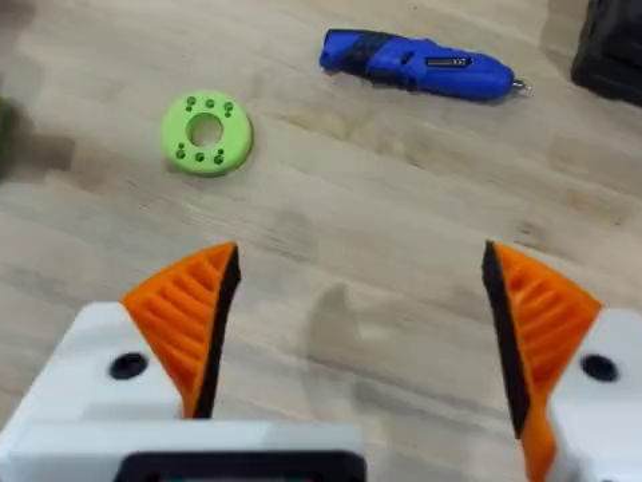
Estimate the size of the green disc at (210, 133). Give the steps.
True size ≈ 8.9 cm
Opposite edges: (163, 133), (252, 133)
Apparent size = 252 - 163 = 89 px
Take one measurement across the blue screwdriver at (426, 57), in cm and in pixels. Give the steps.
True size ≈ 5.1 cm
Opposite edges: (421, 90), (429, 40)
Apparent size = √((429 - 421)² + (90 - 40)²) = 51 px
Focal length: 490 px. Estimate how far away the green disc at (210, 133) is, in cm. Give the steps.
Distance from the camera = focal length · true size / apparent size = 490 · 8.9 / 89 = 49.0 cm
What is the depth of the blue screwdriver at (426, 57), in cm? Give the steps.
Distance from the camera = focal length · true size / apparent size = 490 · 5.1 / 51 = 49.0 cm
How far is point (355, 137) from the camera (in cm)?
53.2
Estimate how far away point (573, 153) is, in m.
0.546
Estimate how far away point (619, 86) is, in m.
0.531
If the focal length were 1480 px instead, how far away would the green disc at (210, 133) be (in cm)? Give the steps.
Distance from the camera = focal length · true size / apparent size = 1480 · 8.9 / 89 = 148.0 cm
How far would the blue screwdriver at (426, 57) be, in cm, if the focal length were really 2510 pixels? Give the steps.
Distance from the camera = focal length · true size / apparent size = 2510 · 5.1 / 51 = 251.0 cm
